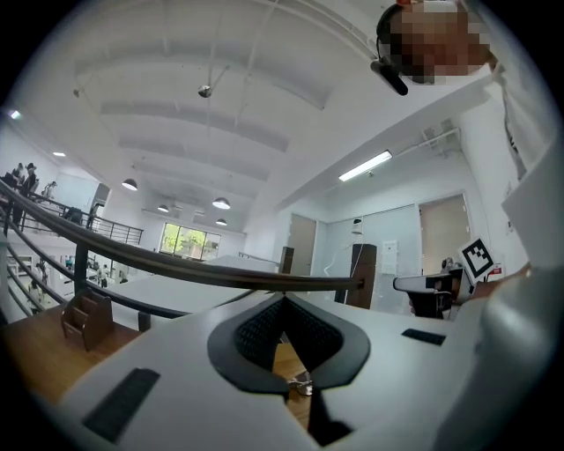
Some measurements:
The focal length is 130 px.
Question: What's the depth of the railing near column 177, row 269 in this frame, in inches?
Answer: Depth: 15.9 inches.

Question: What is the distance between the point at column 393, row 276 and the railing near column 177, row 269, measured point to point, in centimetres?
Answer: It's about 315.5 centimetres.

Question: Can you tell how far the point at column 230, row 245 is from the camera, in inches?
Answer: Roughly 244.5 inches.

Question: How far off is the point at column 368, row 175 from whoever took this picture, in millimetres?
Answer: That's 2251 millimetres.

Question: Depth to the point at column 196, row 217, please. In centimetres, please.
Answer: 567.4 centimetres.

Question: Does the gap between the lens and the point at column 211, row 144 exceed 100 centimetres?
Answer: yes

